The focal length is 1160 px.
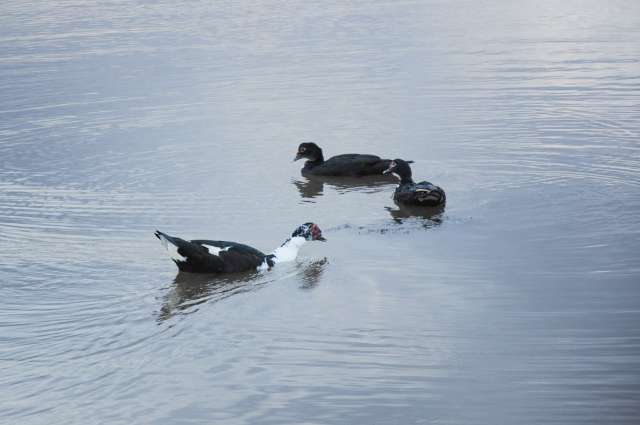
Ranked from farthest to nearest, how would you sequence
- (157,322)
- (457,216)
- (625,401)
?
(457,216)
(157,322)
(625,401)

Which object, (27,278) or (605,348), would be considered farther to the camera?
(27,278)

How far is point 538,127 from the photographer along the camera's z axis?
19031mm

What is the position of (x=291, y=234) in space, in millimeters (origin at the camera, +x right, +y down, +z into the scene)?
(-329, 254, 13438)

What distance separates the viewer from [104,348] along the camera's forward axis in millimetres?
9992

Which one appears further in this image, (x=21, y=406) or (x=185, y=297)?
(x=185, y=297)

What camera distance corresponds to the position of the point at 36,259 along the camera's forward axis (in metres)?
13.0

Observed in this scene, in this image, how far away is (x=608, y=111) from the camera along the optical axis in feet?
65.3

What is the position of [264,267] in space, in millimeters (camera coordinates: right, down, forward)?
(-587, 582, 12297)

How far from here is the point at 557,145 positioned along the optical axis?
698 inches

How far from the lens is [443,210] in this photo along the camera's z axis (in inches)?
571

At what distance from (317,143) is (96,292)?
801 centimetres

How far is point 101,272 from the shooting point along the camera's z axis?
40.5 ft

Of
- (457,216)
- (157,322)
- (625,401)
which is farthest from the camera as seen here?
(457,216)

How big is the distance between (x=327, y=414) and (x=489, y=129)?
37.2 ft

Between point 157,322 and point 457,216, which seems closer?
point 157,322

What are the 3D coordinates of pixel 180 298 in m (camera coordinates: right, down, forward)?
(-1.38, 0.85, 11.49)

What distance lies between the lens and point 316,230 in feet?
42.2

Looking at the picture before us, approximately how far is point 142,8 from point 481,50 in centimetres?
1623

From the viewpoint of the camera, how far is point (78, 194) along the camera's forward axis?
16.1 m

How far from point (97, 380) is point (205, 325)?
1521mm

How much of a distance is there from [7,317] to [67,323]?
700mm

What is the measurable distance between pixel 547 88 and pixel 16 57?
47.7 feet
